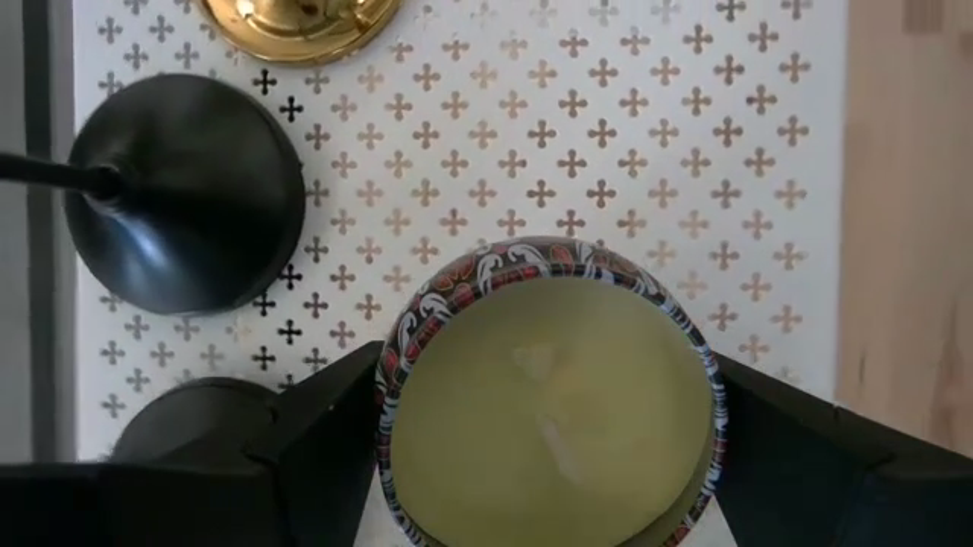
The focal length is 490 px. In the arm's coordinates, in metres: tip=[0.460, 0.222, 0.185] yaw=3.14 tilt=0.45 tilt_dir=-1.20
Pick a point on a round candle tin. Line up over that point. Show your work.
Round candle tin: at (548, 411)
Where the gripper would land: (537, 364)
Error right in the picture ~ 0.003 m
Error up in the picture ~ -0.009 m
Picture right, in the arm's axes = (cos(yaw), sin(yaw)) = (cos(3.14), sin(3.14)) = (-1.000, 0.002)
Picture up, in the arm's axes = (-sin(yaw), cos(yaw)) = (-0.002, -1.000)
Move = error right * picture right + error up * picture up = 0.003 * (-1.000, 0.002) + (-0.009) * (-0.002, -1.000) = (-0.003, 0.009) m
Goal = tip + move = (0.460, 0.222) + (-0.003, 0.009) = (0.457, 0.231) m
Length of the move = sqrt((-0.003)**2 + 0.009**2) = 0.009 m
Lined up to begin with (within 0.02 m)? 0.009 < 0.02, so yes
